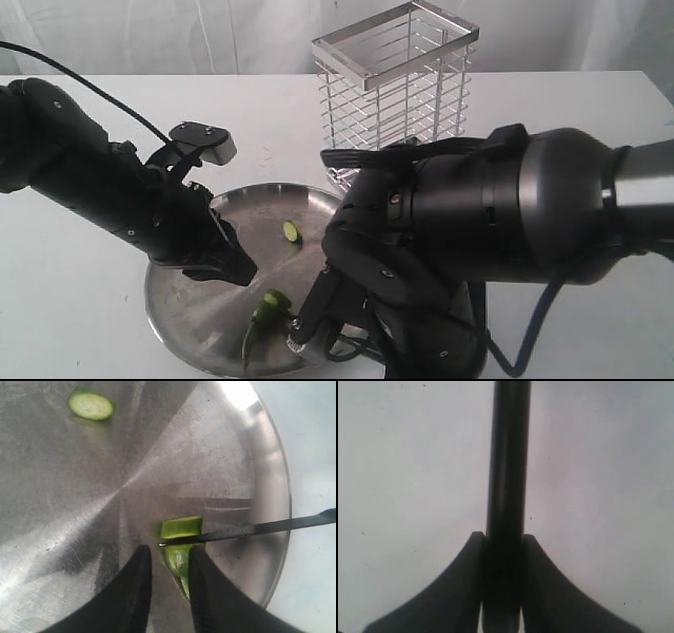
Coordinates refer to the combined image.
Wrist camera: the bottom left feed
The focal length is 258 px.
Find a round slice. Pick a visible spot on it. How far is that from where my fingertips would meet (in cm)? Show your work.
Where the fingertips would meet: pixel (170, 564), depth ~ 12.0 cm
Round slice: pixel (89, 404), depth ~ 15.8 cm
Ahead = object depth - fingertip depth = 15.8 - 12.0 = 3.8 cm
Right of the fingertips ~ -4.9 cm
Down from the fingertips ~ -8.7 cm
Straight-line distance = sqrt(ahead**2 + right**2 + down**2) = sqrt(3.8**2 + (-4.9)**2 + (-8.7)**2) = 10.7 cm
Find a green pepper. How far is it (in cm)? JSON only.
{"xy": [181, 548], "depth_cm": 15.6}
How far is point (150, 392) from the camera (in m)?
0.189
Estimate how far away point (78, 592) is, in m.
0.153
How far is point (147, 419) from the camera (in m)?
0.186
